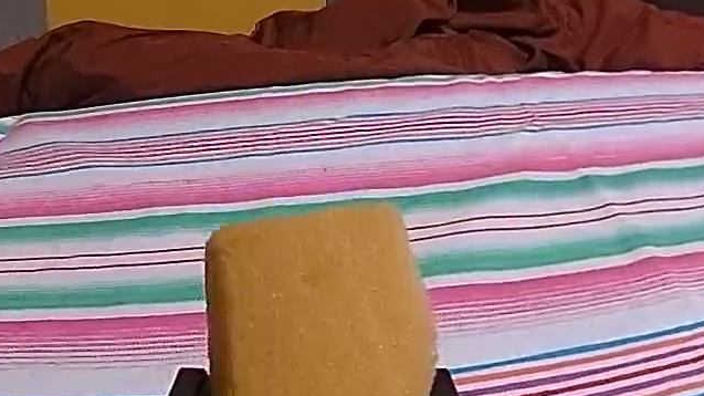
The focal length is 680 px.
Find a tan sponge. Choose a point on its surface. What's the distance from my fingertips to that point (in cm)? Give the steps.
Where the fingertips would meet: pixel (315, 391), depth: about 12.9 cm
Tan sponge: pixel (323, 340), depth: about 9.8 cm
Forward = object depth - fingertip depth = 9.8 - 12.9 = -3.1 cm
Right of the fingertips: about 0.1 cm
Down from the fingertips: about -1.7 cm
Straight-line distance = sqrt(forward^2 + right^2 + down^2) = sqrt((-3.1)^2 + 0.1^2 + (-1.7)^2) = 3.5 cm
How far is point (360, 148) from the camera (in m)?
0.326
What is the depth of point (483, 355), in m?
0.209
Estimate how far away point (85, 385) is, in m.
0.201
